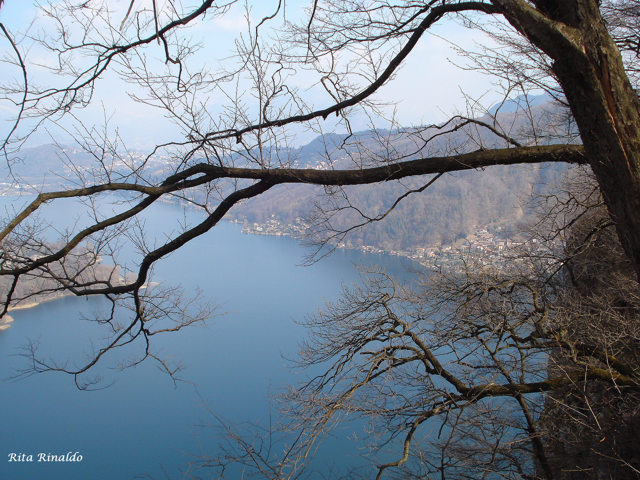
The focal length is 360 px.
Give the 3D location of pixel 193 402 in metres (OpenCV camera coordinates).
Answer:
(-4.96, 6.35, 14.25)

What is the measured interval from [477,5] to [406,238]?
21.1 meters

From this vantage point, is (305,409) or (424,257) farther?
(424,257)

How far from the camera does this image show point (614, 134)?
189 centimetres

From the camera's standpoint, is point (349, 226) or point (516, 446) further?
point (349, 226)

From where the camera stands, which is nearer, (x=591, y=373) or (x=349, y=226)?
(x=591, y=373)

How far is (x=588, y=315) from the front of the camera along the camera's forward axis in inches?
145

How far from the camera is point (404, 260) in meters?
20.5

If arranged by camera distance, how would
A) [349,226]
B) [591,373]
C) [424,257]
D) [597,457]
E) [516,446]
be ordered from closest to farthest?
[591,373], [597,457], [516,446], [424,257], [349,226]

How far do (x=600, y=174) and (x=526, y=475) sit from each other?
3.22 meters

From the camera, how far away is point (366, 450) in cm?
1112

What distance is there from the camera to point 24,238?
3.75m

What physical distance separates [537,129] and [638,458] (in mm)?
3024

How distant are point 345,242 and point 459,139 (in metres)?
19.2

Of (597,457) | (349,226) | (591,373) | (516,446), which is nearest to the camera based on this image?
(591,373)

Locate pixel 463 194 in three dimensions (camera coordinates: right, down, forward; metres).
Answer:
(10.71, -3.43, 27.08)

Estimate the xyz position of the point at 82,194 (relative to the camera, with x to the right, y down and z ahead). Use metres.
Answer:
(-1.83, -0.35, 2.80)

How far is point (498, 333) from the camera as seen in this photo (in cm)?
396

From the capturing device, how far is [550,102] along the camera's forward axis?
3803 millimetres

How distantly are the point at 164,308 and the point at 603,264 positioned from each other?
650 cm

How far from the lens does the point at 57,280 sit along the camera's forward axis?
352 centimetres

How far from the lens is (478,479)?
3627 millimetres

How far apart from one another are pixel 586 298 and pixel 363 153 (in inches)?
180
